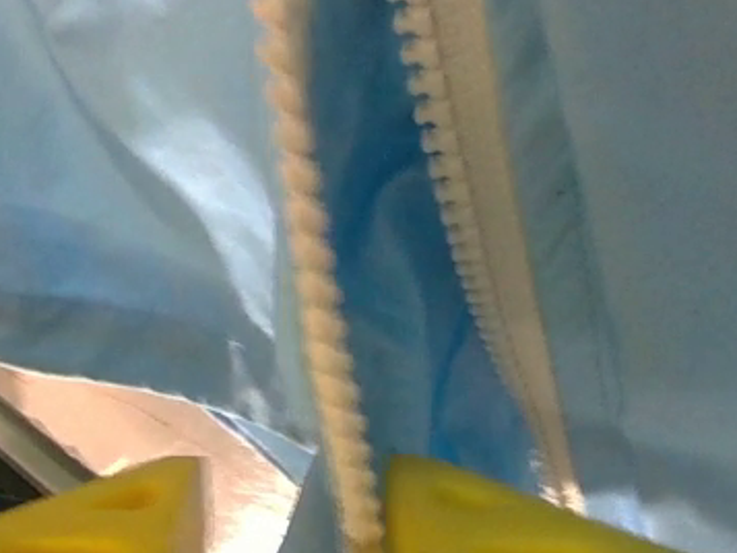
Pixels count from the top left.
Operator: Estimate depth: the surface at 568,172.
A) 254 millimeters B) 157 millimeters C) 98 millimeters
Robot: C
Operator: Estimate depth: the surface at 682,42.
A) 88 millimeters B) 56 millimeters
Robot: A
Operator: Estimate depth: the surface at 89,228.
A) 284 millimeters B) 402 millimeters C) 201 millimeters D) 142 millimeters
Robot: C
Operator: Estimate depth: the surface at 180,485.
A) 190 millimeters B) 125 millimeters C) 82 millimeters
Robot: C
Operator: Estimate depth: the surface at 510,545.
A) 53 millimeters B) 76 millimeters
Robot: B
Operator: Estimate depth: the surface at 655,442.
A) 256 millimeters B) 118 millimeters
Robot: B
